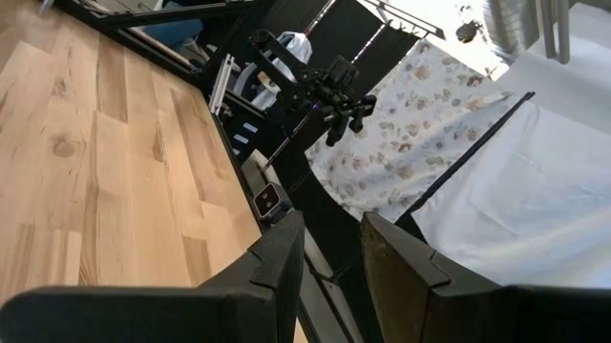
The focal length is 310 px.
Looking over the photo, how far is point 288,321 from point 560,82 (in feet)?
8.098

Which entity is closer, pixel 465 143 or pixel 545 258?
pixel 545 258

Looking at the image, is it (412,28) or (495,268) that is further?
(412,28)

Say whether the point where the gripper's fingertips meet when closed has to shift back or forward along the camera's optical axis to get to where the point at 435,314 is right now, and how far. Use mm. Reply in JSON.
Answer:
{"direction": "back", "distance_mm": 52}

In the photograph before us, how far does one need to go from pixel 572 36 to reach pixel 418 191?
136.1 cm

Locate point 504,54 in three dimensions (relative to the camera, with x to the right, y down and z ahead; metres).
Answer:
(1.351, -0.819, 2.098)

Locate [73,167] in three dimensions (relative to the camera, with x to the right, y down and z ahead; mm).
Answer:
(-235, -7, 307)

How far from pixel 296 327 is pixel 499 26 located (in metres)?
2.446

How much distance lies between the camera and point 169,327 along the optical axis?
3.5 centimetres

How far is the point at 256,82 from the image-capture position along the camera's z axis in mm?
2210

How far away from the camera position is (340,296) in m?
2.084

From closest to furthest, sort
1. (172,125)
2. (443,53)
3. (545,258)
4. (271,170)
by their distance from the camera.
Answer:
(172,125), (545,258), (443,53), (271,170)

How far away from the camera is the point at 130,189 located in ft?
1.115

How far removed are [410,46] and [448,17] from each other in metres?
0.350

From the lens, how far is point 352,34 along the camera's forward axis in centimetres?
252.0

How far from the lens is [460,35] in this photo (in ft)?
7.182

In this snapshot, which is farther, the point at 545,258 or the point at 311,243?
the point at 311,243

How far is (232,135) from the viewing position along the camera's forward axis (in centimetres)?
87.3

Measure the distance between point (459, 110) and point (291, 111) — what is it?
1432 mm

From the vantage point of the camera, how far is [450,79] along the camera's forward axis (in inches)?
78.72

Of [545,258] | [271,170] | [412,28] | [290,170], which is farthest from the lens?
[271,170]

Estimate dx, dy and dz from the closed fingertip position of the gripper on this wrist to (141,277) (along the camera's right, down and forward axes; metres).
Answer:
(-0.155, 0.072, 0.159)

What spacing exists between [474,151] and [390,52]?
97.4cm

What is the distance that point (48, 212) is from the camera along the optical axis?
9.96 inches

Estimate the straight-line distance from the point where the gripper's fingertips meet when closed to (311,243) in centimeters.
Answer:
245.7

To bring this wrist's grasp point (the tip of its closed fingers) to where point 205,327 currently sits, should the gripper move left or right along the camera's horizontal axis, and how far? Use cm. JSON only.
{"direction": "left", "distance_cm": 2.2}

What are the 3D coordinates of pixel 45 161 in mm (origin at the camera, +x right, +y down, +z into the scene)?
(-248, -12, 289)
